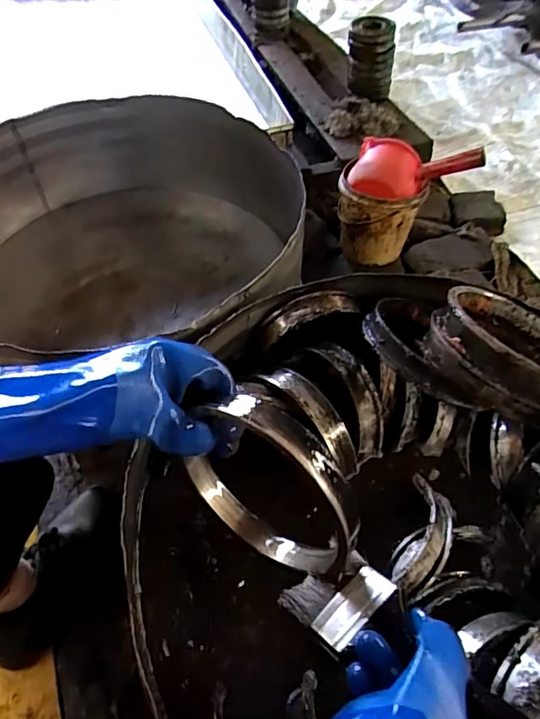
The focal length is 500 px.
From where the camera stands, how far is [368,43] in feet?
4.142

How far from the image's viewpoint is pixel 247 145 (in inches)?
35.27

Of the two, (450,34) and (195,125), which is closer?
(195,125)

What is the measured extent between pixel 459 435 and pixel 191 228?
0.667m

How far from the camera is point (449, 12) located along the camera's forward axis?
6.049ft

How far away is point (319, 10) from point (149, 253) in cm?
164.3

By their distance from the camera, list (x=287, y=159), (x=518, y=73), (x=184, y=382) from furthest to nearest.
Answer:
(x=518, y=73), (x=287, y=159), (x=184, y=382)

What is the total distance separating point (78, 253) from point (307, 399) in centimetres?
69.5

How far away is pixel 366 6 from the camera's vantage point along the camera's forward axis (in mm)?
1970

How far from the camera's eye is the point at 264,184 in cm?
93.3

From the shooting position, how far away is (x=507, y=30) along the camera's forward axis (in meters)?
1.665

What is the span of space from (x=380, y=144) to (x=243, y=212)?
29.7 cm

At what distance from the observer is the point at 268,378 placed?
0.553 metres

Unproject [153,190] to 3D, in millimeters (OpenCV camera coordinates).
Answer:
(-244, -352, 1032)

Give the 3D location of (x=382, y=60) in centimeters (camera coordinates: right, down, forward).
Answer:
(28.2, -75.0, 127.4)

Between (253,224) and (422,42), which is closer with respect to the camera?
(253,224)

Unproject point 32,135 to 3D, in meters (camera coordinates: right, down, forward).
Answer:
(-0.434, -0.409, 0.901)

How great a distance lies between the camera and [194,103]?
35.31 inches

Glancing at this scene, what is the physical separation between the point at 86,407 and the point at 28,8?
2.140 meters

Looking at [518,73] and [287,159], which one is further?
[518,73]

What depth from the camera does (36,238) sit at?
1010 mm

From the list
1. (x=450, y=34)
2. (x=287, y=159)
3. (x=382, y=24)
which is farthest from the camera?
(x=450, y=34)

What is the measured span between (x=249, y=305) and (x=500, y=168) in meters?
1.070
